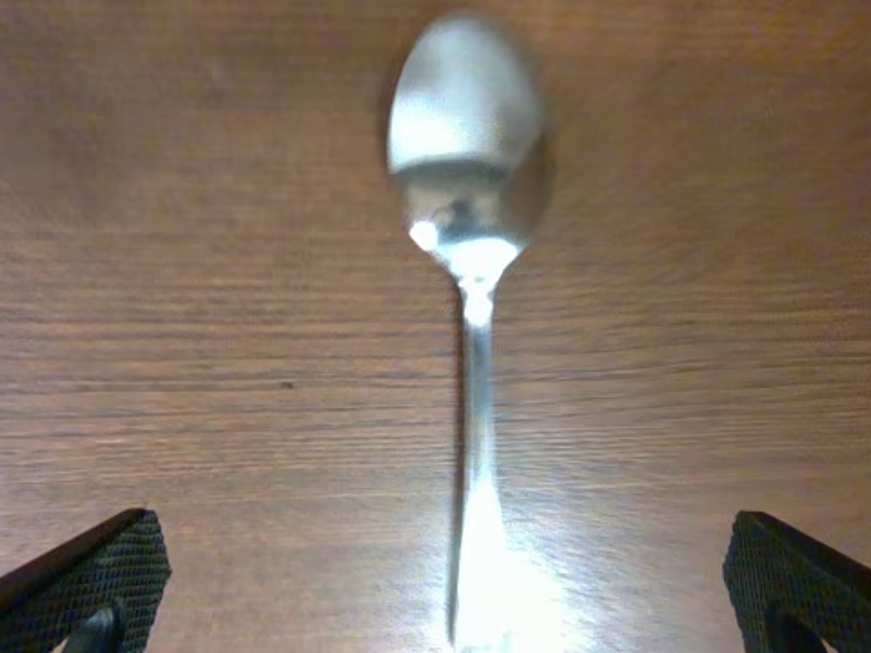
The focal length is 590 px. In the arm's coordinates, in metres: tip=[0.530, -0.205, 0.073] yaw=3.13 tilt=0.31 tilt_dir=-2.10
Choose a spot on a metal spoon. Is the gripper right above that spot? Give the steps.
Metal spoon: pixel (467, 124)
Where the gripper would land: (398, 402)
Error right in the picture ≈ 0.018 m
Error up in the picture ≈ 0.076 m
Picture right, in the arm's axes = (cos(yaw), sin(yaw)) = (cos(3.13), sin(3.13)) = (-1.000, 0.012)
Picture up, in the arm's axes = (-sin(yaw), cos(yaw)) = (-0.012, -1.000)
Move = error right * picture right + error up * picture up = 0.018 * (-1.000, 0.012) + 0.076 * (-0.012, -1.000) = (-0.019, -0.076) m
Goal = tip + move = (0.530, -0.205) + (-0.019, -0.076) = (0.511, -0.281) m
Distance to move = sqrt((-0.019)^2 + (-0.076)^2) = 0.078 m
Lined up (within 0.02 m)? 0.078 >= 0.02, so no
